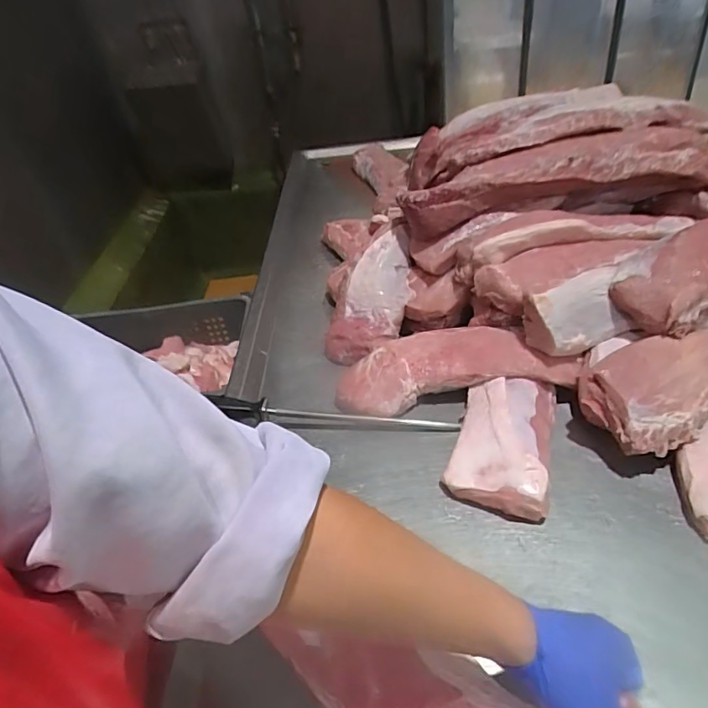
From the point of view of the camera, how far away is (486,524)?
0.627 metres

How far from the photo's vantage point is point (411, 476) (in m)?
0.694

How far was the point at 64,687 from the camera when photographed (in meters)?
0.247

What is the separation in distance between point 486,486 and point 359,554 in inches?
13.35

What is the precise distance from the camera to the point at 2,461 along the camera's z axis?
0.218 metres

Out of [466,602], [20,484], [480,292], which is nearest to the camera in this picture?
[20,484]

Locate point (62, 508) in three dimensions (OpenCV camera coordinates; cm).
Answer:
(-13.0, 6.9, 22.5)

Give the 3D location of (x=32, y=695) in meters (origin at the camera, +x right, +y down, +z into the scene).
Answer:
(-0.143, 0.152, 0.225)

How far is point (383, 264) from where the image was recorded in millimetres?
920

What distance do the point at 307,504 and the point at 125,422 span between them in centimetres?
11.1

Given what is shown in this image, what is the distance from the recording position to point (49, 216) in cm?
163.9

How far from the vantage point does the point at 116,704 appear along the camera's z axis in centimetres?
29.7

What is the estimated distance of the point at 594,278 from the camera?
0.771 metres

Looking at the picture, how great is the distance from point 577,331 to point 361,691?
0.553 m

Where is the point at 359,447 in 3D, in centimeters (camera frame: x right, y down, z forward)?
(0.8, 13.7, 73.9)

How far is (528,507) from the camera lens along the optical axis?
0.606 metres

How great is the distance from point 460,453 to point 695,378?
0.324m

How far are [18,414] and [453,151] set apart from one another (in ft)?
3.124

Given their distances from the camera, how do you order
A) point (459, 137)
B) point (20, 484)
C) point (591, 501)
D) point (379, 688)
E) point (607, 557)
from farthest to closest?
point (459, 137)
point (591, 501)
point (607, 557)
point (379, 688)
point (20, 484)

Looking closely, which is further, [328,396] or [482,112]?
[482,112]

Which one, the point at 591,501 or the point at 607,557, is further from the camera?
the point at 591,501

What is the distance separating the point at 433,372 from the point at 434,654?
413 millimetres

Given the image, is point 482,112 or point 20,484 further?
point 482,112
